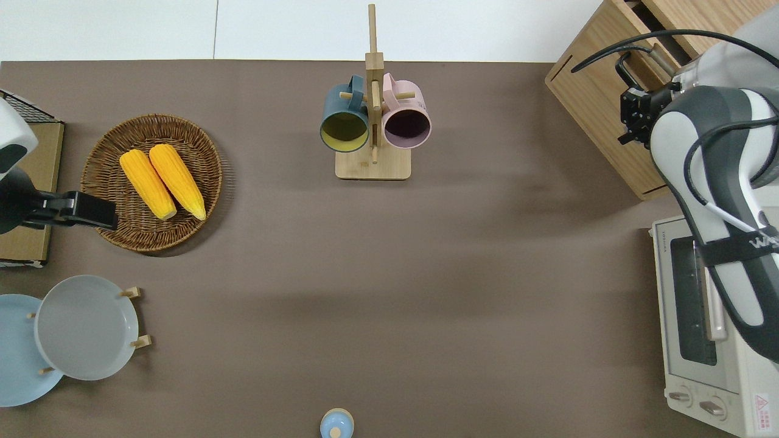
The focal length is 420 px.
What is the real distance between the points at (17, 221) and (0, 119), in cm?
10.8
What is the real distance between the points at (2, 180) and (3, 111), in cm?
6.8
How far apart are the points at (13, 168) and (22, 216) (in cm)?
4.7
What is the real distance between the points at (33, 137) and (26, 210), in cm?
9.3
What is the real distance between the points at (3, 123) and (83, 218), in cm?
12.4
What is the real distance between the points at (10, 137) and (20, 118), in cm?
2.4
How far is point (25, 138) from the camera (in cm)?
35.4
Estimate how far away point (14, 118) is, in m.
0.36
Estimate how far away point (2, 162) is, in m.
0.35
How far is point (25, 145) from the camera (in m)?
0.36
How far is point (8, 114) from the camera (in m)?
0.35
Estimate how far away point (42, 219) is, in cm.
44.4
